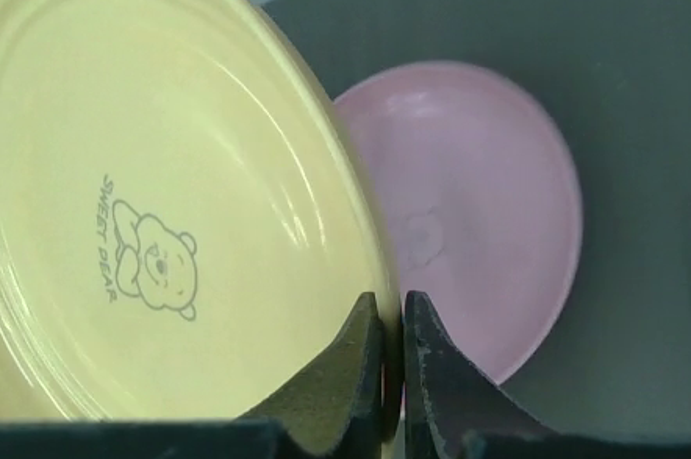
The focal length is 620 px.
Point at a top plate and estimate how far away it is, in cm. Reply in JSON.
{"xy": [147, 236], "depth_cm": 18.4}
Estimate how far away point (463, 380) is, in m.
0.09
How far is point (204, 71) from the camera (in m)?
0.16
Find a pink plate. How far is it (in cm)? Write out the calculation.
Pixel: (466, 158)
Edge pixels: (428, 62), (532, 353)
Size in the image = sqrt((532 - 428)**2 + (353 - 62)**2) = 309 px
Real size ~ 17.4 cm
Depth = focal length * real size / size in the image = 620 * 17.4 / 309 = 34.9 cm
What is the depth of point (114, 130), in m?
0.18
